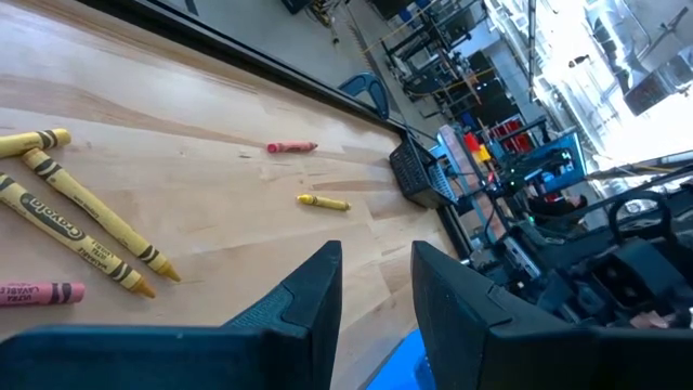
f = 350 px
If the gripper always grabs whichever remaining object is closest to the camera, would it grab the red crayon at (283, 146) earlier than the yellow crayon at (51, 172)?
No.
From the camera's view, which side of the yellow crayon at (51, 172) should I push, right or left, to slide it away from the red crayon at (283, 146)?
Right.
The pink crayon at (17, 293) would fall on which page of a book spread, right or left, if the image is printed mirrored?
Right.
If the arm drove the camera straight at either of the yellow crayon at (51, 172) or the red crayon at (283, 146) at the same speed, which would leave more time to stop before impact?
The red crayon.
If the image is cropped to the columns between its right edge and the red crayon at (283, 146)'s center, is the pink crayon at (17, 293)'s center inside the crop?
No.
